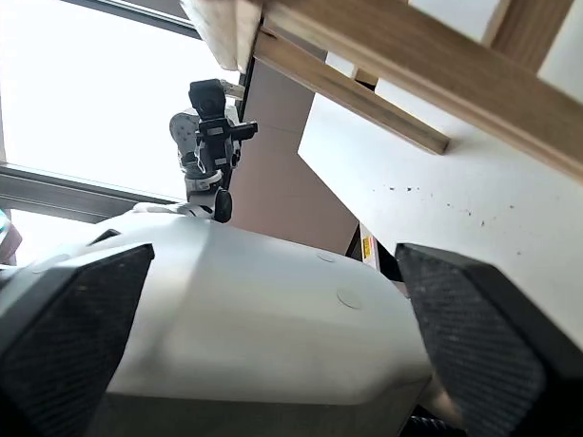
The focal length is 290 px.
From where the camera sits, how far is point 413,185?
1.149ft

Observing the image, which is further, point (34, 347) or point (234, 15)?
point (234, 15)

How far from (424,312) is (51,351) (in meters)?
0.089

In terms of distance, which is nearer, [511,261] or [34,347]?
[34,347]

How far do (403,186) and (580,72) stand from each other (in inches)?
8.00

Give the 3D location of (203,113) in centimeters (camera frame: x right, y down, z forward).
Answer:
(-11.2, -13.3, 37.1)

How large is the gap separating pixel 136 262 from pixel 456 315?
88 millimetres

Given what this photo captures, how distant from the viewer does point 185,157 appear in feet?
1.430

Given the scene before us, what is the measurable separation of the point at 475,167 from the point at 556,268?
113mm

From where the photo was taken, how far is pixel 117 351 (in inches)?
2.96

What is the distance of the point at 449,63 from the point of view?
0.114m

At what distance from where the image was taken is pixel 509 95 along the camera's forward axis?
11.5 cm

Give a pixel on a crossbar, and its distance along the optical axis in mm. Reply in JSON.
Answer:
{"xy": [367, 93], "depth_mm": 288}

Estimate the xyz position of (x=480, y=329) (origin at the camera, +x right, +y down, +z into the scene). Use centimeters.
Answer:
(4.0, 2.3, 6.1)

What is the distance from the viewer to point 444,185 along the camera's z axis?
29.9 cm

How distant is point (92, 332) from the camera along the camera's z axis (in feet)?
0.211

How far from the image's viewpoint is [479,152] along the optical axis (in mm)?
266

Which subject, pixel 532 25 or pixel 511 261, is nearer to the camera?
pixel 532 25
